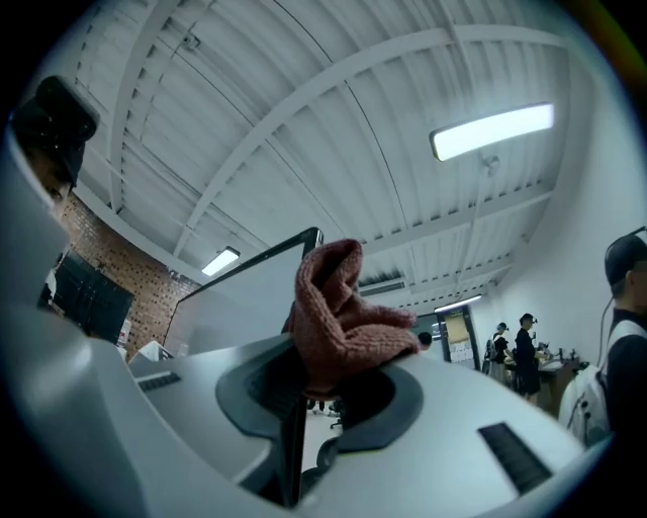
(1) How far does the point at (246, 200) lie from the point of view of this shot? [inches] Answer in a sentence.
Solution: The camera is separated from the point at (246, 200) by 57.4 in.
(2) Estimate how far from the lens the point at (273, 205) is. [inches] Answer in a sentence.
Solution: The point at (273, 205) has a depth from the camera of 59.5 in.
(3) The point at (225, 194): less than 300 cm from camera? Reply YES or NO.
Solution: YES
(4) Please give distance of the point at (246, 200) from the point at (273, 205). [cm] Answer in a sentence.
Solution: In the real scene, the point at (246, 200) and the point at (273, 205) are separated by 30.1 cm, point to point.
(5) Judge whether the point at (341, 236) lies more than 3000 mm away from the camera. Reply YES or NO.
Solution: NO
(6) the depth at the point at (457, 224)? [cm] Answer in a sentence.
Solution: From the viewpoint of this photo, the point at (457, 224) is 129.3 cm away.
